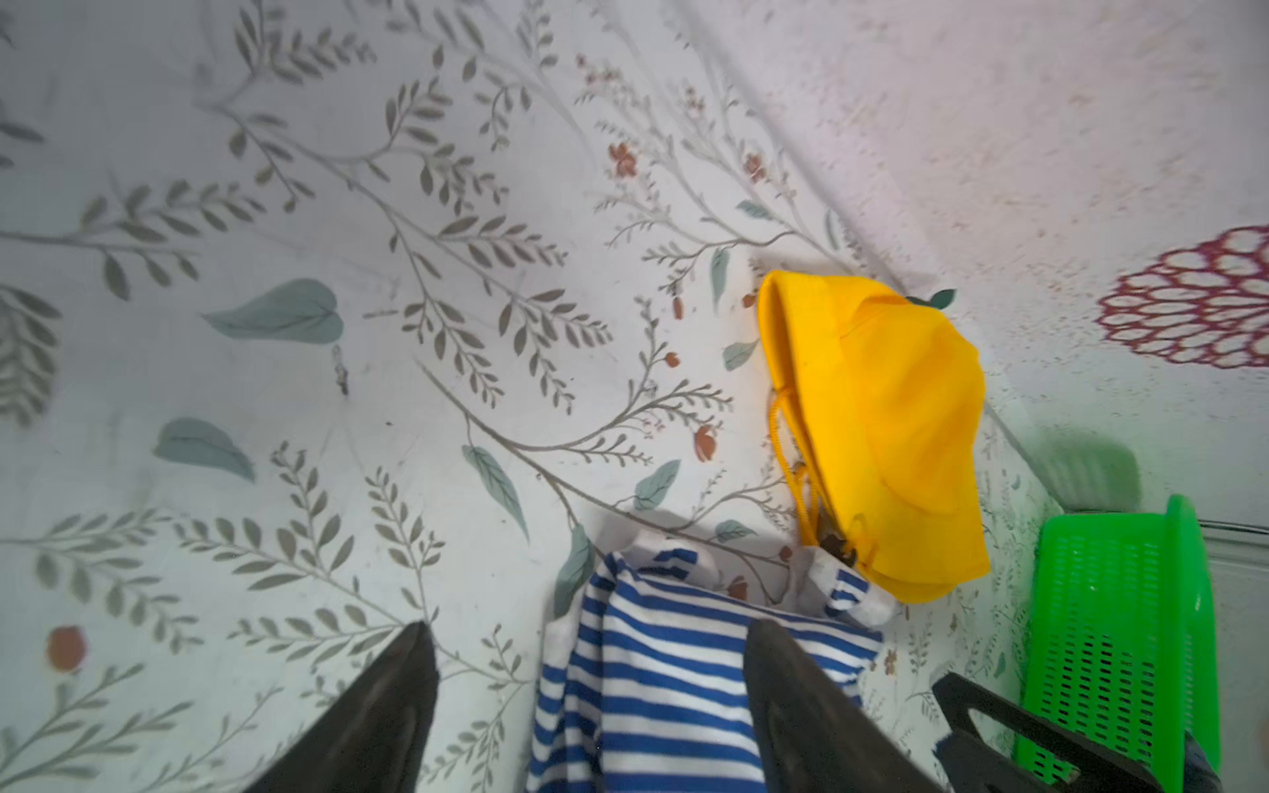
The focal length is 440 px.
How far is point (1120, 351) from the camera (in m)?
0.36
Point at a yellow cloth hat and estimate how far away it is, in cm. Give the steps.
Position in the image: (874, 367)
Edges: (863, 278), (900, 600)
Size in pixels = sqrt((900 - 863)^2 + (600 - 278)^2) = 324 px
Physical size ≈ 20.3 cm
Distance = focal length * physical size / size in pixels = 440 * 20.3 / 324 = 27.6 cm
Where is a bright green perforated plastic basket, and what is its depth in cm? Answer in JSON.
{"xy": [1121, 667], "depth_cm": 38.5}
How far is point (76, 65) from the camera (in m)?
0.11
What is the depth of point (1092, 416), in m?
0.45
